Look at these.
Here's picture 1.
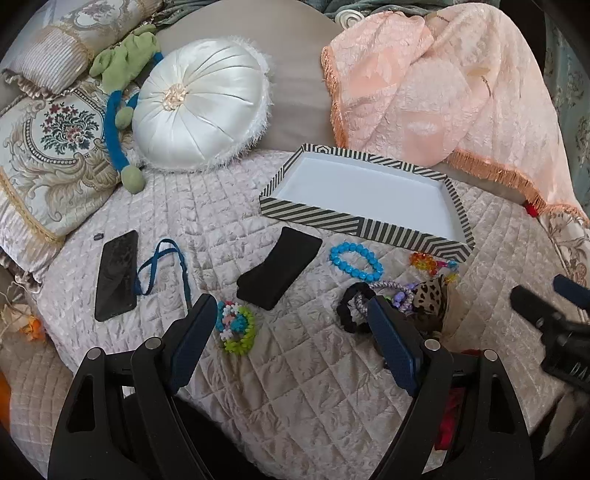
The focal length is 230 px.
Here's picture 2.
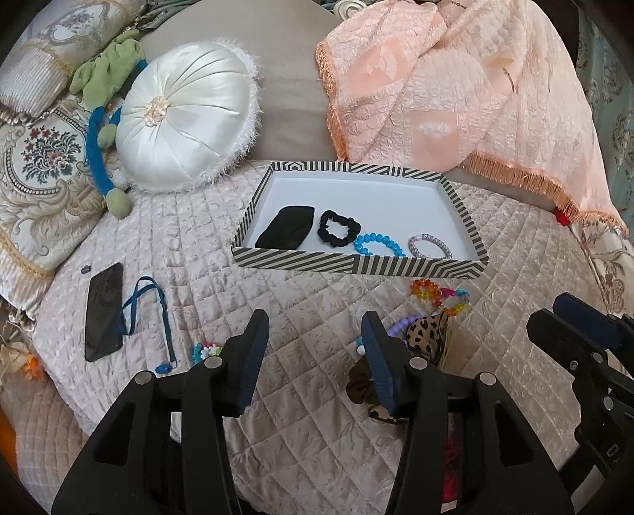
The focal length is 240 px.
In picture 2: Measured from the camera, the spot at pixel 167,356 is 21.5 cm away.
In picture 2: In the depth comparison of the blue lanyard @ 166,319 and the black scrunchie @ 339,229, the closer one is the blue lanyard.
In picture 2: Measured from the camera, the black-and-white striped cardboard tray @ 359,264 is 27.9 cm away.
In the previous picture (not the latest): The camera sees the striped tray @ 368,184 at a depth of 41.1 cm.
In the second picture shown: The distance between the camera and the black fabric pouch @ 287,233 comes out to 28.6 cm.
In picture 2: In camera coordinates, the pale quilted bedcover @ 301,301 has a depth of 27.0 cm.
